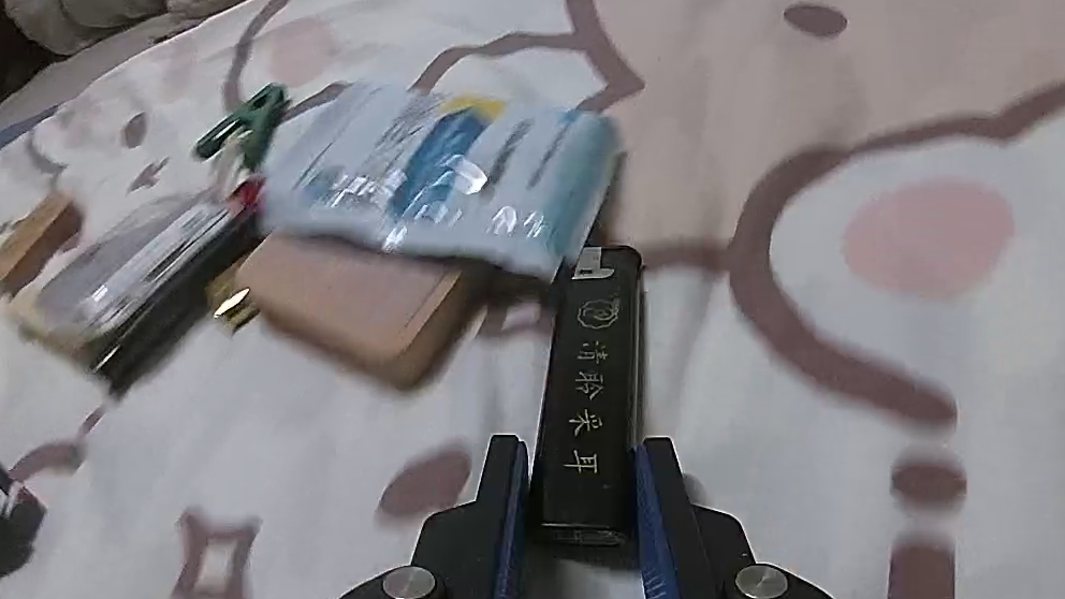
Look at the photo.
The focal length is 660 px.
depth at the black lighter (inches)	5
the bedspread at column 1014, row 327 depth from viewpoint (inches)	5
